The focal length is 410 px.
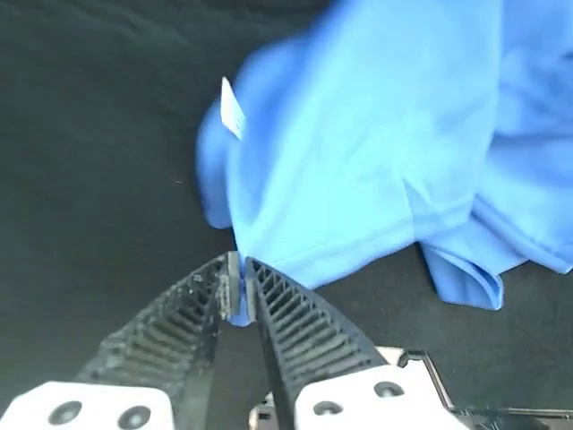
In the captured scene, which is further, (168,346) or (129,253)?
(129,253)

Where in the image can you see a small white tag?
[231, 109]

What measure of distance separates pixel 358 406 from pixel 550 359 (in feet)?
0.79

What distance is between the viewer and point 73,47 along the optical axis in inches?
9.10

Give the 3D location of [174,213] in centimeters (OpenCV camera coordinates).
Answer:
(-6.4, 0.2, 25.4)

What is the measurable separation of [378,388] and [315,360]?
1.5cm

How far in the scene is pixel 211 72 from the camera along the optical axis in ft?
0.76

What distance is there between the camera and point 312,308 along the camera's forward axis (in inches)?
4.21

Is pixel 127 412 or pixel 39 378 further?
pixel 39 378

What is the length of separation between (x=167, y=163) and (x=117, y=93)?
48mm

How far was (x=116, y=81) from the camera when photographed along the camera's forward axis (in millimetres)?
235

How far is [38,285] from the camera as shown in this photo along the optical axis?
27.4 centimetres

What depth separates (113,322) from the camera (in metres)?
0.28

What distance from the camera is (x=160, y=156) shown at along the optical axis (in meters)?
0.24

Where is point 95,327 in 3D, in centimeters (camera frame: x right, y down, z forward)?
(-12.3, 8.0, 27.8)

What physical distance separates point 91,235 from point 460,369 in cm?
25.3

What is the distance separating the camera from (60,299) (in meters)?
0.28
